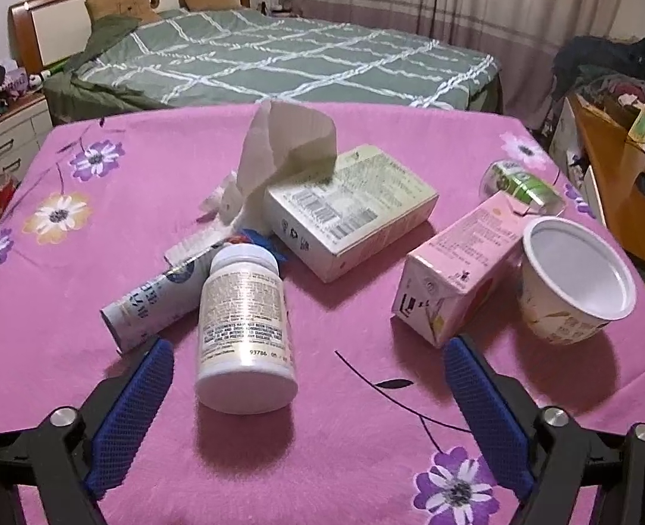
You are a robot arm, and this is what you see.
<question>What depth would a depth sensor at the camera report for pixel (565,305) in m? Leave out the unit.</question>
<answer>0.175</answer>
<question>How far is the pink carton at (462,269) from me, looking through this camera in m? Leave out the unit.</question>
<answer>0.183</answer>
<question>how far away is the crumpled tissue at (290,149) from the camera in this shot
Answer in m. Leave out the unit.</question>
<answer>0.259</answer>
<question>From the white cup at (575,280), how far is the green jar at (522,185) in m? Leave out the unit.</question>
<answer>0.091</answer>
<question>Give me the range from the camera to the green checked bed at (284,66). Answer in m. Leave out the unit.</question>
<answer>1.215</answer>
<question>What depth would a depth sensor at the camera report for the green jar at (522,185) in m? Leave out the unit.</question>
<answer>0.270</answer>
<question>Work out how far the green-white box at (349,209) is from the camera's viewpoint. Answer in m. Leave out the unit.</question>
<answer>0.245</answer>
